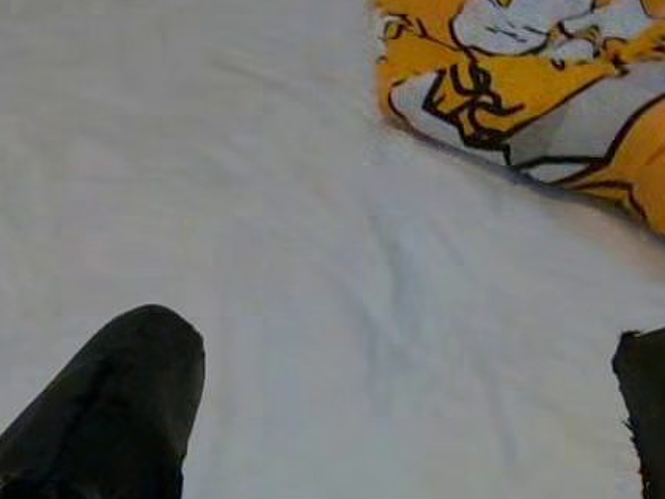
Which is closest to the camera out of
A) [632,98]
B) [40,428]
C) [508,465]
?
[40,428]

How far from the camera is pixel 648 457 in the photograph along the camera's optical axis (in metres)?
0.091

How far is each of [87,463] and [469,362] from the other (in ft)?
0.881

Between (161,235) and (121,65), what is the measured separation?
0.303 metres

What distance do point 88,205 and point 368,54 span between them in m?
0.303

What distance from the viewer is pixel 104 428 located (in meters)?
0.070

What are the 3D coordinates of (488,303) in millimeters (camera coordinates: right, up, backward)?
(85, -30, -346)

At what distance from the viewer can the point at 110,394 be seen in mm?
75

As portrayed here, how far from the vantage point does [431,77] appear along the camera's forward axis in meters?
0.465

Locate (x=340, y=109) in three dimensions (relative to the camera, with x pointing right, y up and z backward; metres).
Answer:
(0.006, 0.115, -0.538)

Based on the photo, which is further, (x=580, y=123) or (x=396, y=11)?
(x=396, y=11)

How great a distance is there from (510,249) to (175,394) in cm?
32.0

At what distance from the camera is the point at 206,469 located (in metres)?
0.282

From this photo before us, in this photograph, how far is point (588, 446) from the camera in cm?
26.9

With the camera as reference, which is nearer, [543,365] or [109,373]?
[109,373]

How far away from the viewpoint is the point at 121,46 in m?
0.691

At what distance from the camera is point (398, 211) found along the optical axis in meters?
0.420

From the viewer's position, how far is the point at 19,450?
0.066m

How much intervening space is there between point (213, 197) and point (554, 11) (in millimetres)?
410

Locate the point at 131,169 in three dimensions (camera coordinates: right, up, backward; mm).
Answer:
(-152, 60, -493)

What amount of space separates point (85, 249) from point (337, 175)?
0.576 feet

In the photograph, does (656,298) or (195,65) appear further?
(195,65)

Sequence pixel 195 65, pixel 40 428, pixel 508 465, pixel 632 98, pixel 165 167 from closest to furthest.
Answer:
1. pixel 40 428
2. pixel 508 465
3. pixel 632 98
4. pixel 165 167
5. pixel 195 65
